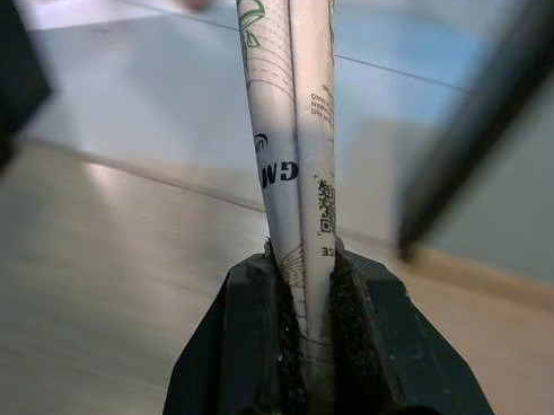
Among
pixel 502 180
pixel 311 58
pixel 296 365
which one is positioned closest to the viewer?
pixel 296 365

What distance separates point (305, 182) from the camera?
84 millimetres

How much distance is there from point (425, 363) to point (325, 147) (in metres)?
0.041

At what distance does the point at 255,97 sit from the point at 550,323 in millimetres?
928

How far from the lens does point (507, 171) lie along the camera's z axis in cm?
57.5

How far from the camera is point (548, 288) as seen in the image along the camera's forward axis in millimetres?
778

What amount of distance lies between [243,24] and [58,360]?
811 millimetres

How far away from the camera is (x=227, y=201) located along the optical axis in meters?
0.889

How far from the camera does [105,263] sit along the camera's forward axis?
0.804m

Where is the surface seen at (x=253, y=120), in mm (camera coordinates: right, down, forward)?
(-5, -17, 90)

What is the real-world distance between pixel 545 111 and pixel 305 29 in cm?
48.4

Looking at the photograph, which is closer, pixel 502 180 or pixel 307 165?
pixel 307 165

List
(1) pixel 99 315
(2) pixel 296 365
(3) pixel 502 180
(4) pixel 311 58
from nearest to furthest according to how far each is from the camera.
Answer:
(2) pixel 296 365
(4) pixel 311 58
(3) pixel 502 180
(1) pixel 99 315

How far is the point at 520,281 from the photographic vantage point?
783mm

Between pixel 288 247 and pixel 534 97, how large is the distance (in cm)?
48.9

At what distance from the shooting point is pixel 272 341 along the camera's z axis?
0.212ft

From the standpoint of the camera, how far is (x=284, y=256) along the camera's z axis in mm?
82

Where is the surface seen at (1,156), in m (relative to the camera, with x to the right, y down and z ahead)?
(-0.555, -0.103, 0.897)

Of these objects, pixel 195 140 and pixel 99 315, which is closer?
pixel 99 315

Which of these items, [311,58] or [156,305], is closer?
[311,58]

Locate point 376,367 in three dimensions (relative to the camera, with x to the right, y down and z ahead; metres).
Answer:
(0.014, 0.022, 0.063)

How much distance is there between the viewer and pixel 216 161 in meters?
0.940
